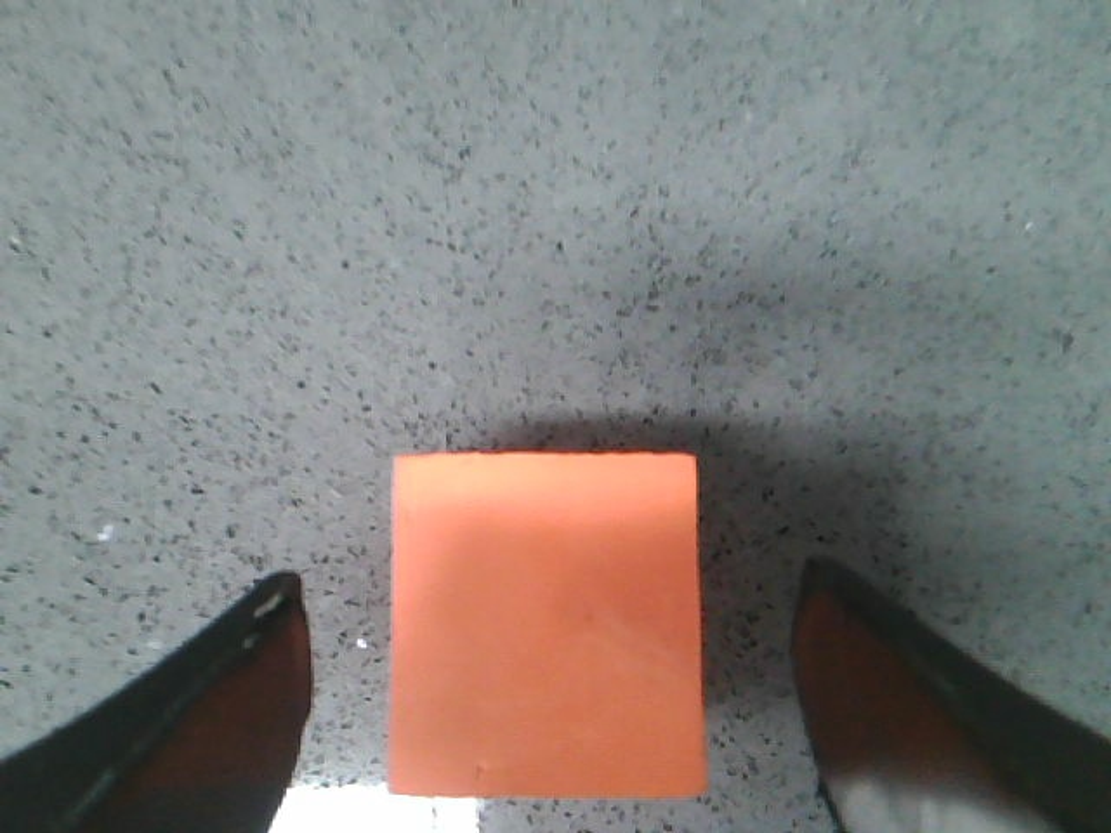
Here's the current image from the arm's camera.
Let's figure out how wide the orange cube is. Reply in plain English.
I'd say 5.5 cm.
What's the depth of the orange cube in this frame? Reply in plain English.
I'd estimate 15.4 cm.
